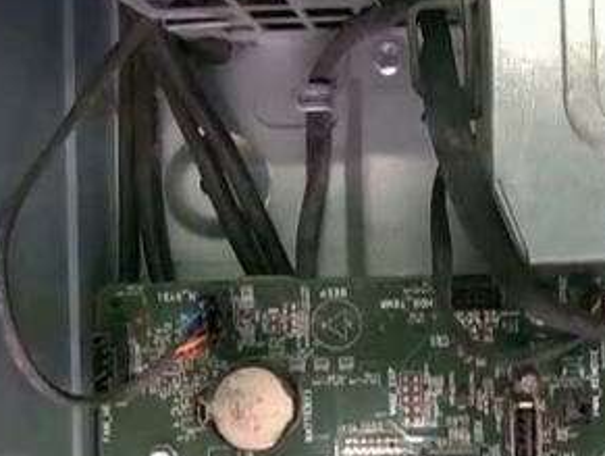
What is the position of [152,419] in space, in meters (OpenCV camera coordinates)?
(-0.037, 0.048, 0.218)

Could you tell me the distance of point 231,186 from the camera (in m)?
0.222

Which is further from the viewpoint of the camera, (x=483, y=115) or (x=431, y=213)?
(x=431, y=213)

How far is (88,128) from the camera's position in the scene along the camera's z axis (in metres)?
0.219

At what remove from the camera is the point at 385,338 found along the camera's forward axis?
0.679ft

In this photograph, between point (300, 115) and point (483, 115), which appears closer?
point (483, 115)

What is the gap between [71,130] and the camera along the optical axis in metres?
0.191

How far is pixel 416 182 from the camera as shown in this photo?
0.218 meters

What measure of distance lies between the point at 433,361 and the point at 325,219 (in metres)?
0.048

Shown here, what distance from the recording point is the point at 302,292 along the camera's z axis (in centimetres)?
21.0

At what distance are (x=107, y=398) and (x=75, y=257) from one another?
36 mm

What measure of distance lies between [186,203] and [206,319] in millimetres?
46

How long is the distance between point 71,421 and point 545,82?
0.485 feet

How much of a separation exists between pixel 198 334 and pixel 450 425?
0.066m

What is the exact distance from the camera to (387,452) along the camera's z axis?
208 millimetres

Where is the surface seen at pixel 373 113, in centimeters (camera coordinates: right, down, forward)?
(1.9, -3.1, 21.9)

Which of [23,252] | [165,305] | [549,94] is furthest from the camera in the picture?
[165,305]

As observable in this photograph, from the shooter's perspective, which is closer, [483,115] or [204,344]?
[483,115]

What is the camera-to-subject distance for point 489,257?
0.439 feet

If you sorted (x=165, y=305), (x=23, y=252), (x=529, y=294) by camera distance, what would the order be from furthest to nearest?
(x=165, y=305) → (x=23, y=252) → (x=529, y=294)

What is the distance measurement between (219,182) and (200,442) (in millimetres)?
66

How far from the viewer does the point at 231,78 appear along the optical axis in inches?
9.01

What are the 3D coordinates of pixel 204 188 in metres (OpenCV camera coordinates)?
(-0.025, -0.011, 0.224)
